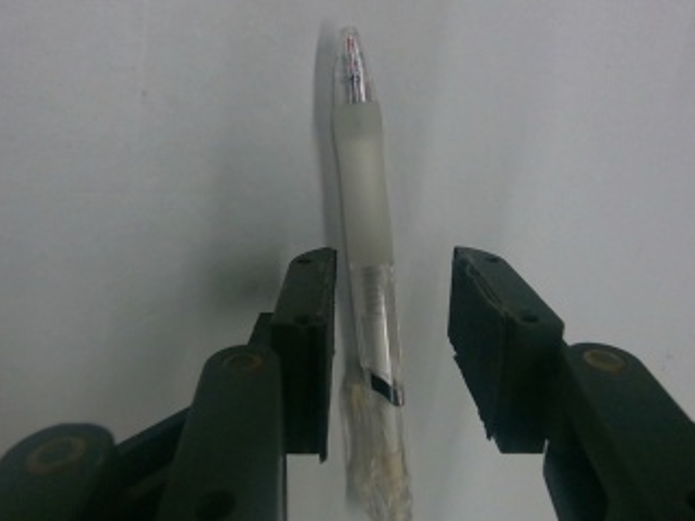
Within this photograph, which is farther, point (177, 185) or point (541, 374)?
point (177, 185)

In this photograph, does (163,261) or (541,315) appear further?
(163,261)

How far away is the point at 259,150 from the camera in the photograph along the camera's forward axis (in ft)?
0.361

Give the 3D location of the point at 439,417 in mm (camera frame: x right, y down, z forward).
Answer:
(31, 52, 156)

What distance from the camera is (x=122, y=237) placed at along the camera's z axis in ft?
0.337

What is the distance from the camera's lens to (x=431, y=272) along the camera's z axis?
0.457 ft

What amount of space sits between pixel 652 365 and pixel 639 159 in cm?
9.2

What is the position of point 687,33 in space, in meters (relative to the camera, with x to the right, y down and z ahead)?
(0.114, -0.076, 0.156)

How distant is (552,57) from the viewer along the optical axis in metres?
0.136

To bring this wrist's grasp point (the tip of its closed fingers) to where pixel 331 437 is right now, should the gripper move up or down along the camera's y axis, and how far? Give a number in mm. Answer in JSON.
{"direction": "down", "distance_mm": 46}

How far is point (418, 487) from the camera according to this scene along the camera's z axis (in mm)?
161

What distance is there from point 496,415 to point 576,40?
11.9cm

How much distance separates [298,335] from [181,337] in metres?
0.054

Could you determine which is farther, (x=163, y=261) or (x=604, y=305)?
(x=604, y=305)

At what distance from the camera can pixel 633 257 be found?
17.5 centimetres

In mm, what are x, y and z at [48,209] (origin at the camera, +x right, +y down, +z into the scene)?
(-61, -10, 96)

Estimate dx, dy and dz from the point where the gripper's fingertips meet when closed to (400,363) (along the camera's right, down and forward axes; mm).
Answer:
(5, 23, 22)

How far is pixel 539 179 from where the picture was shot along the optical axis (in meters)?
0.147

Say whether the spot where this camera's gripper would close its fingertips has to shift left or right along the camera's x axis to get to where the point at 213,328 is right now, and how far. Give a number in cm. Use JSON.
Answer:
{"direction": "left", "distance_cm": 4.3}

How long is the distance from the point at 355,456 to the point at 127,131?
4.34 inches

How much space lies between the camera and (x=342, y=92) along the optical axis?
107mm

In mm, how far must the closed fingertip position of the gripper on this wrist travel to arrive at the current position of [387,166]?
34

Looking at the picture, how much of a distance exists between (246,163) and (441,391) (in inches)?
3.77

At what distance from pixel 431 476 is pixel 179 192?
125mm

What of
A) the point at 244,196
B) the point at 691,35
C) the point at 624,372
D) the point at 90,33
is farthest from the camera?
the point at 691,35

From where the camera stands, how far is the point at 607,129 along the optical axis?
6.00 inches

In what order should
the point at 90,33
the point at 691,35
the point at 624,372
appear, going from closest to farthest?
the point at 624,372 → the point at 90,33 → the point at 691,35
